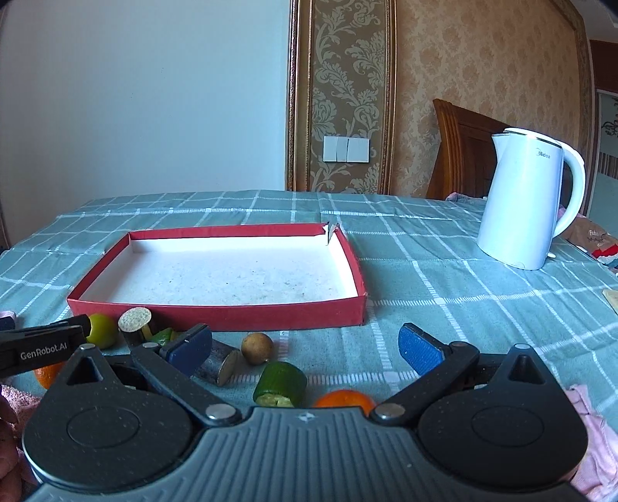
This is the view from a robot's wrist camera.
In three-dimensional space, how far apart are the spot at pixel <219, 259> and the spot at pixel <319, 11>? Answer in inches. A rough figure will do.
~36 in
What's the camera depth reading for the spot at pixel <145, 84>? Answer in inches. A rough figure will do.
~29 in
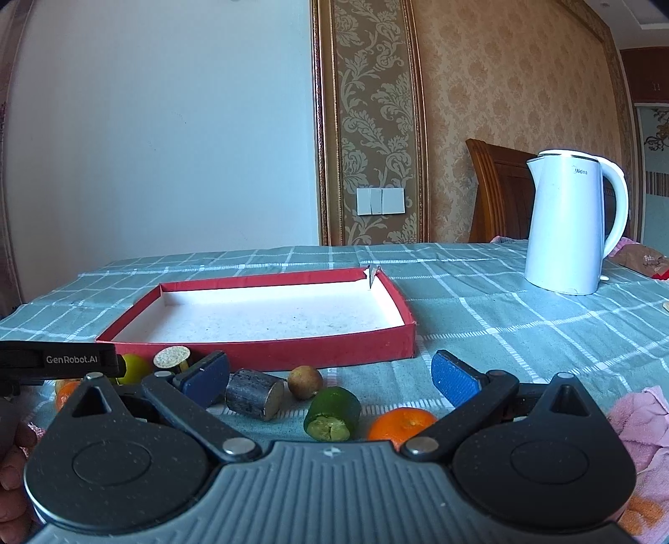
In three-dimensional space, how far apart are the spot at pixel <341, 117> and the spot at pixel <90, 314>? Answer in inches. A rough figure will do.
~35 in
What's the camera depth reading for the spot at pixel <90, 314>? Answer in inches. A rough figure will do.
~16 in
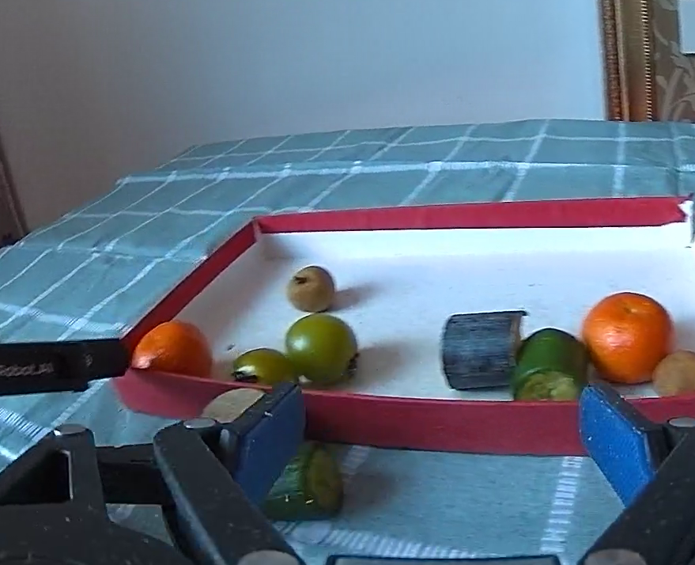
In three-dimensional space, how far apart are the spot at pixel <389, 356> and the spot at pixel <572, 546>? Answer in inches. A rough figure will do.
~6 in
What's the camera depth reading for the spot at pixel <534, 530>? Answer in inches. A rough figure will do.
~8 in
